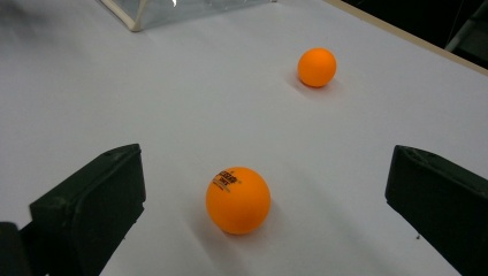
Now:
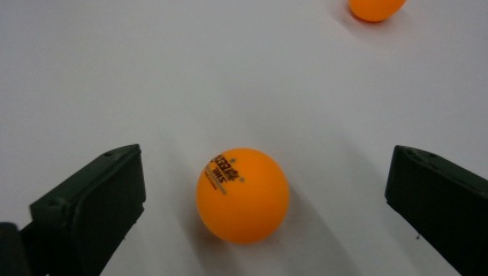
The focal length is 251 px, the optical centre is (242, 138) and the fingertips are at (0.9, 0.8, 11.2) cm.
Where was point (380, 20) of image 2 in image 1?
[321, 85]
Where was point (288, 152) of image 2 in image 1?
[266, 175]
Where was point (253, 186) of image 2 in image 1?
[247, 186]
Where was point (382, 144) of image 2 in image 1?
[334, 167]
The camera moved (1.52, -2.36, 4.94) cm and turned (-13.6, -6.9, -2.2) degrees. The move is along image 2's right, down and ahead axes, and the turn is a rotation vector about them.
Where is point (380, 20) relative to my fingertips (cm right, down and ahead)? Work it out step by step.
Same point in image 1: (321, 85)
Lens distortion: small, but the shift is too small to rely on once the turn is undone
Depth by eye ≈ 18.0 cm
Right of the camera ≈ 10.0 cm
Down from the camera ≈ -8.6 cm
Offset = (right, down, depth) - fingertips = (10.0, -8.6, 18.0) - (0.9, 0.8, 11.2) = (9.1, -9.4, 6.8) cm
Would the fingertips close on that exact spot? no
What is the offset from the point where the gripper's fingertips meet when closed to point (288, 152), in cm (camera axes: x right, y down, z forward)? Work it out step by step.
Same point in image 1: (266, 175)
Lens distortion: small
Corrected for the turn = (266, 175) rotated by (13.6, 6.9, 2.2) degrees = (297, 117)
Disparity in y = 117 - 152 = -35 px
Pixels from centre = 117 - 138 = -21 px
Depth = (focal length * move down - pixels from centre * move ahead) / disparity = (251 * (-2.36) - (-21) * 4.94) / (-35) = (-592.36 - (-103.74)) / (-35) = -488.62 / (-35) = 14.0 cm
Right of the camera = (x - centre x) * depth / focal length = (288 - 242) * 14.0 / 251 = 2.6 cm
Down from the camera = (y - centre y) * depth / focal length = (152 - 138) * 14.0 / 251 = 0.8 cm
Offset = (right, down, depth) - fingertips = (2.6, 0.8, 14.0) - (0.9, 0.8, 11.2) = (1.7, 0.0, 2.8) cm
Would the fingertips close on that exact spot? no
